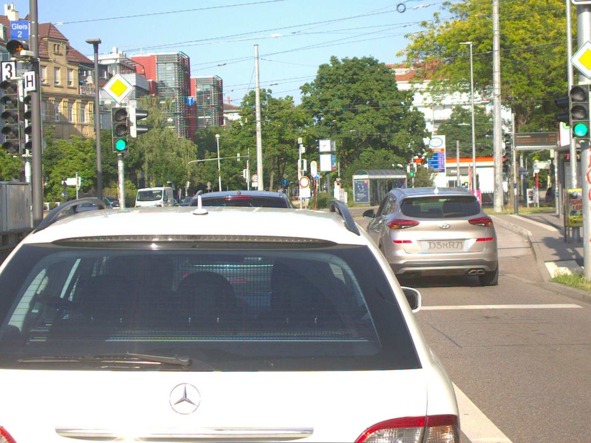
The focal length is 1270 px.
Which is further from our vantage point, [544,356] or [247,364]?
[544,356]

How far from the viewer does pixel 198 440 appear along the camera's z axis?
11.5ft

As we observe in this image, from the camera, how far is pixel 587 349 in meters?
12.6

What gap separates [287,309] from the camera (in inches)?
143

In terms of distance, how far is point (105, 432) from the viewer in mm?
3482

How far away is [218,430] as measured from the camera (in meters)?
3.48

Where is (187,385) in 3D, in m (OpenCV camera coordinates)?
(-0.30, 0.45, 3.49)

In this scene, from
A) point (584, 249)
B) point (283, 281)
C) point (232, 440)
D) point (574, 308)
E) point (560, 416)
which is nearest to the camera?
point (232, 440)

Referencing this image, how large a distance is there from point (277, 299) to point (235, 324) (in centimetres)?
16

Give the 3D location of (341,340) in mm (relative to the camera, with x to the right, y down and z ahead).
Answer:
(142, 368, 3939)

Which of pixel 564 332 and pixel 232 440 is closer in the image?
pixel 232 440

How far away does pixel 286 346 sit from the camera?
13.7 feet

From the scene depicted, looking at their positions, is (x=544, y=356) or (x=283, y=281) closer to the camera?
(x=283, y=281)

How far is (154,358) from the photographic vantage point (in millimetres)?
3521

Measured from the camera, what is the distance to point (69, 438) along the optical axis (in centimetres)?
345

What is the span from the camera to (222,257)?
3913 millimetres

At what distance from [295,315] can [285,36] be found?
55122mm

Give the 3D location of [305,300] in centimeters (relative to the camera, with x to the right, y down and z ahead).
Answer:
(3, 23, 372)

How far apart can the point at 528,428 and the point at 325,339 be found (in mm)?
5084

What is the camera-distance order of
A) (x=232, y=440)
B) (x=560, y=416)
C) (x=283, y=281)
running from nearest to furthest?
1. (x=232, y=440)
2. (x=283, y=281)
3. (x=560, y=416)

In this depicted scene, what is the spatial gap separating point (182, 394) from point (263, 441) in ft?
0.85

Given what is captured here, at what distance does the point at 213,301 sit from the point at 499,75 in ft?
226

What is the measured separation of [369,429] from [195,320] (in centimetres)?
60
